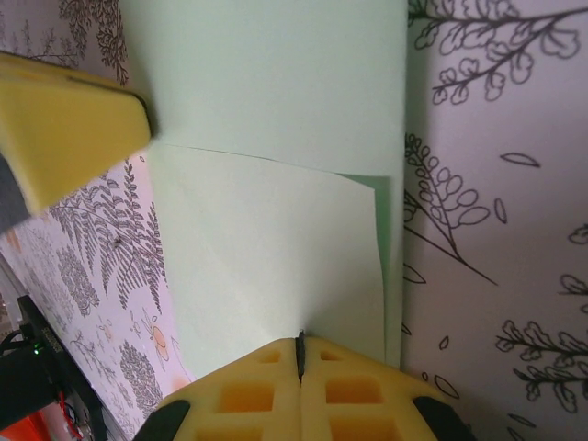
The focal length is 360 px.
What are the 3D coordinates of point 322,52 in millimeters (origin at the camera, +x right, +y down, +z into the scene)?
(5, -31, 67)

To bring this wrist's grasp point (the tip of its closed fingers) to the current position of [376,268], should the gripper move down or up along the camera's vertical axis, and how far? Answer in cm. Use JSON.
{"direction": "up", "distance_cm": 2.6}

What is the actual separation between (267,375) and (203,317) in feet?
0.209

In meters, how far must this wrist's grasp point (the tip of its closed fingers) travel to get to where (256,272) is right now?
0.025

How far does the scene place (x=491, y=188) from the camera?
5.4 centimetres

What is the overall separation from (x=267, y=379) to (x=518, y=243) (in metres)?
0.051

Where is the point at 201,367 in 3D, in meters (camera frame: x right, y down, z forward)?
(-0.038, 0.058, 0.142)

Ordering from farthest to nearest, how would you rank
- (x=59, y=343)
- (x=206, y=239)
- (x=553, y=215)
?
1. (x=59, y=343)
2. (x=206, y=239)
3. (x=553, y=215)

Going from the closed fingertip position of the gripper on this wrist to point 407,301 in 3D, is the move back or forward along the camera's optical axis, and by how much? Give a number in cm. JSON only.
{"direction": "back", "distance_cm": 2.4}

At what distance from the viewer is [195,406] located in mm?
61

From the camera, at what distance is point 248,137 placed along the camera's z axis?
8.6cm

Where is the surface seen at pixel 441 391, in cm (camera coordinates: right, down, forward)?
(2.8, 3.4, 7.0)

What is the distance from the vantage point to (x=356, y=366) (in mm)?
74

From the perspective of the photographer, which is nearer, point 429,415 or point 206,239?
point 429,415

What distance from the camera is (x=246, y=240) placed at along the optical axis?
0.098m

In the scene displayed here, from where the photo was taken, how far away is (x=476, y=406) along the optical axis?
0.216ft

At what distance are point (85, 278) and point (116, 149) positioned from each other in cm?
15.4

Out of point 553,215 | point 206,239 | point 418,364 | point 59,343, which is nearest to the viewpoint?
point 553,215

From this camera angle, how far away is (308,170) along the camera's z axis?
0.252ft

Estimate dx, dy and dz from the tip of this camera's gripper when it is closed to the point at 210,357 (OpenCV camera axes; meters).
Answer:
(-0.033, 0.016, 0.040)

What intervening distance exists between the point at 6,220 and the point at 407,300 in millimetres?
101

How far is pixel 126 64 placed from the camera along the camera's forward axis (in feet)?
0.383

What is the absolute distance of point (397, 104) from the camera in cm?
6.0

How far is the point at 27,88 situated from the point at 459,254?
0.101 m

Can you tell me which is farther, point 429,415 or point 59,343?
point 59,343

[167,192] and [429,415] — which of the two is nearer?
[429,415]

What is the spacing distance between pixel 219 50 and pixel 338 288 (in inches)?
2.47
